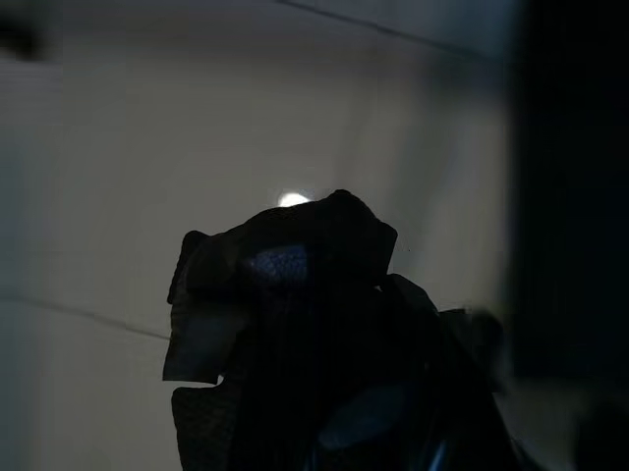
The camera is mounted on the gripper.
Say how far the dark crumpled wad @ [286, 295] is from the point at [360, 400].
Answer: 2.3 cm
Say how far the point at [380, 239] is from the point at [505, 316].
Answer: 62.4 cm
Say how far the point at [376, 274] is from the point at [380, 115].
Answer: 59.4 cm
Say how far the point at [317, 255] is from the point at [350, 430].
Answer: 3.3 cm
